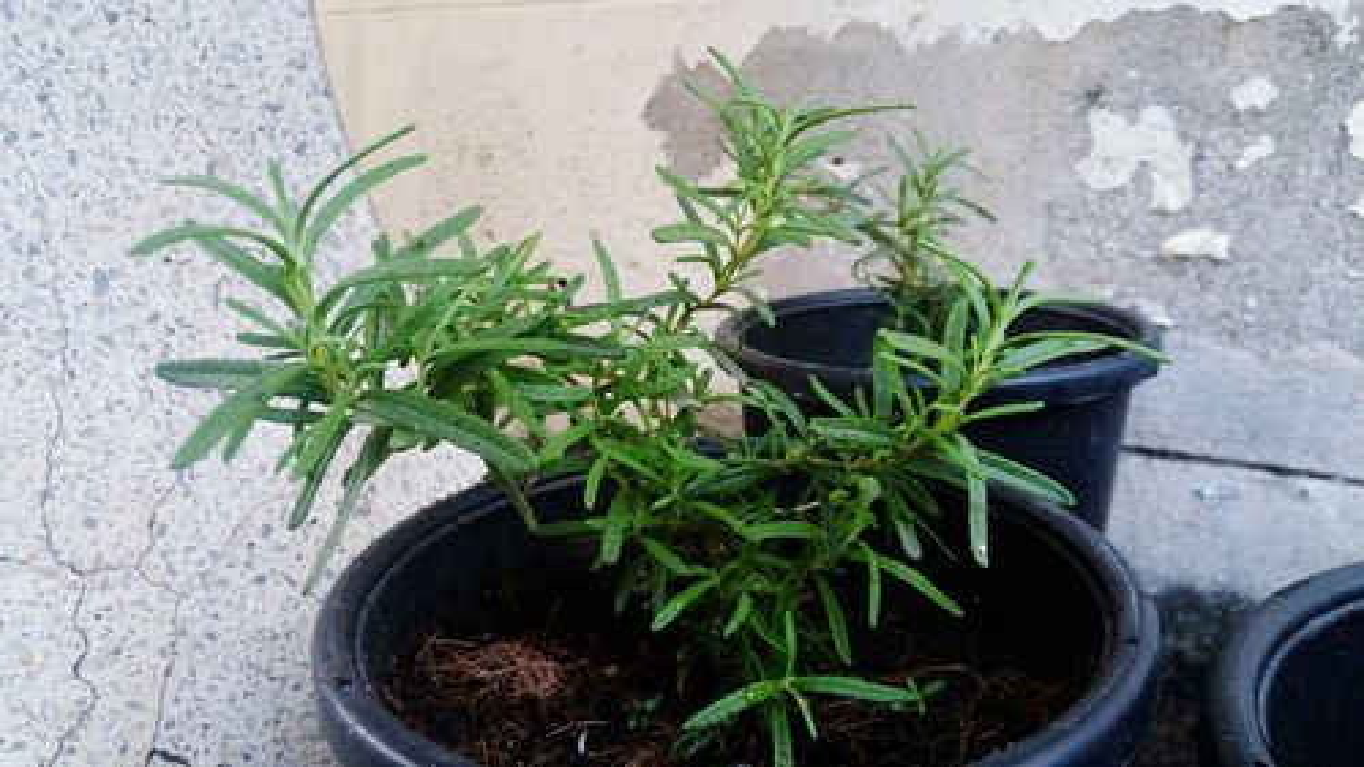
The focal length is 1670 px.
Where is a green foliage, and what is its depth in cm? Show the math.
Position in the image: (650, 399)
Edges: (135, 252), (1068, 498)
Size in pixels = sqrt((1068 - 135)**2 + (498 - 252)**2) = 965 px
Real size ~ 27.4 cm
Distance = focal length * real size / size in pixels = 1670 * 27.4 / 965 = 47.4 cm
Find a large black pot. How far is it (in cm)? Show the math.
Position in the image: (486, 544)
Edges: (323, 610), (1158, 626)
Size in pixels = sqrt((1158 - 323)**2 + (626 - 610)**2) = 835 px
Real size ~ 25.6 cm
Distance = focal length * real size / size in pixels = 1670 * 25.6 / 835 = 51.2 cm
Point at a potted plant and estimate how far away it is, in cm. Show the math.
Position in the image: (666, 511)
Edges: (167, 364), (1149, 667)
Size in pixels = sqrt((1149 - 167)**2 + (667 - 364)**2) = 1028 px
Real size ~ 30.5 cm
Distance = focal length * real size / size in pixels = 1670 * 30.5 / 1028 = 49.5 cm
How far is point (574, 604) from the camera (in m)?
0.56
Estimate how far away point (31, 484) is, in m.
0.59
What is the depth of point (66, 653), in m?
0.58
